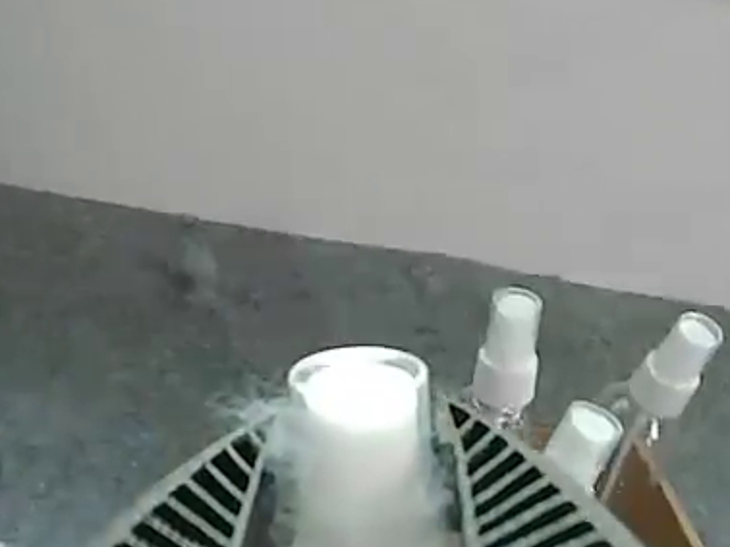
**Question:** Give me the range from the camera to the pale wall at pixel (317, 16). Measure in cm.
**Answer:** 46.3

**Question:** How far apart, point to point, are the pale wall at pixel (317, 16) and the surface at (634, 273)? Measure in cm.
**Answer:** 27.0

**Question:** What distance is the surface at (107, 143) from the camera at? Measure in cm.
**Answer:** 50.1

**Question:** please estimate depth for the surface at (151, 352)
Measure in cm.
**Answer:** 43.9

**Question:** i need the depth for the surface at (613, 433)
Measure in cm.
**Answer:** 27.0

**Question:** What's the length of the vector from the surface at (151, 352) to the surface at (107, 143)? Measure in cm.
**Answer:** 13.6

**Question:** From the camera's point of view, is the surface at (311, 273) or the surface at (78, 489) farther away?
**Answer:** surface at (311, 273)

